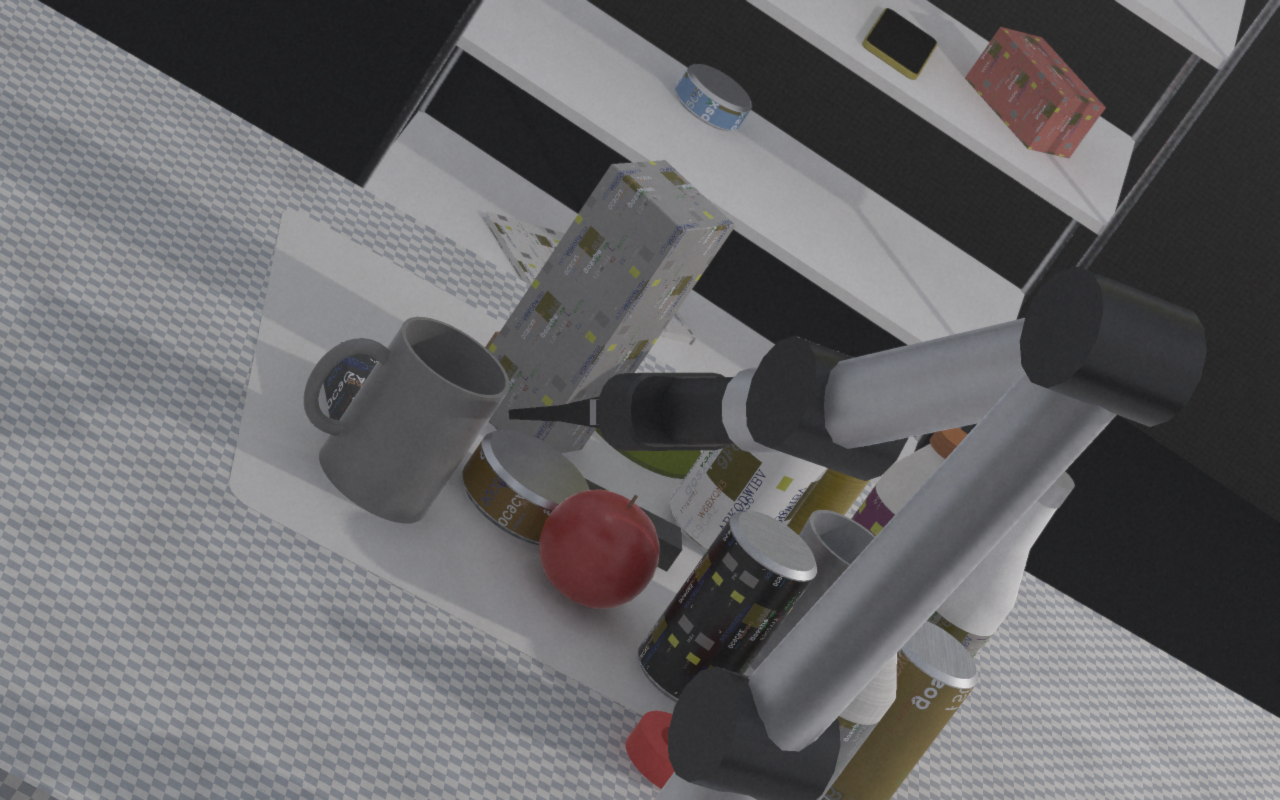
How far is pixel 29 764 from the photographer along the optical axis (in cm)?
249.4

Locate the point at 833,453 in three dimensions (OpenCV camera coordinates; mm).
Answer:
(114, 31, 2694)

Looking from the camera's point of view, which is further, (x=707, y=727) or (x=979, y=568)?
(x=979, y=568)

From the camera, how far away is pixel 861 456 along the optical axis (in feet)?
8.859

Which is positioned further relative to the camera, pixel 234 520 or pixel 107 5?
pixel 107 5

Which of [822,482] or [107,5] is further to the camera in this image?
[107,5]

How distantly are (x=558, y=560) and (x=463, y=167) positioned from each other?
232.3cm

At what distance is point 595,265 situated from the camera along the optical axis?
3084 millimetres

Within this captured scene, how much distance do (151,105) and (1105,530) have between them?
3.023 metres

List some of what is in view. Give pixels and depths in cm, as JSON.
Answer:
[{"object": "mug", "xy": [407, 416], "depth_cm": 291.1}]

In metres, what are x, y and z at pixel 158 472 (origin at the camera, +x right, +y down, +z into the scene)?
(-0.297, 0.045, 2.831)

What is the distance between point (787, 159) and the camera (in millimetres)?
5181

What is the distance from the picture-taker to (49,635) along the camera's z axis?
2.610 metres

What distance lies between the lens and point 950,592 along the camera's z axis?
2554 mm

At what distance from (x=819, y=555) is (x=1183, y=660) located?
9.637 ft

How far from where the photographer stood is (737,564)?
9.577 ft

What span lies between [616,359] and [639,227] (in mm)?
104

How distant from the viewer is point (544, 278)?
3.106 metres
